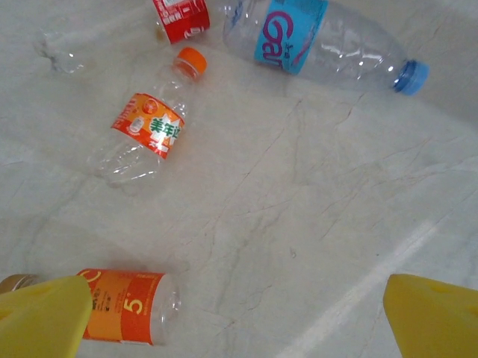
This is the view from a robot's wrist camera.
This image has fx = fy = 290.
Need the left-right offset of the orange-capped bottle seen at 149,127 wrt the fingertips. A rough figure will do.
7 centimeters to the left

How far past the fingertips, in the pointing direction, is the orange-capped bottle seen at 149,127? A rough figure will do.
about 18 centimeters

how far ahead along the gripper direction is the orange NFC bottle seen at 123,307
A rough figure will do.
about 9 centimeters

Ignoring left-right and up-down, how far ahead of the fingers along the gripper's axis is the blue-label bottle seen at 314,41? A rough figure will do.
about 21 centimeters

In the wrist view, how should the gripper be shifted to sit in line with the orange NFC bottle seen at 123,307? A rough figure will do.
9 centimeters to the left and 12 centimeters down

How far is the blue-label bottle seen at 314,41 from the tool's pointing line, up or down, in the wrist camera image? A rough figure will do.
7 centimeters up

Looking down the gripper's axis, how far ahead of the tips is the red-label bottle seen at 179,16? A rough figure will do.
about 25 centimeters

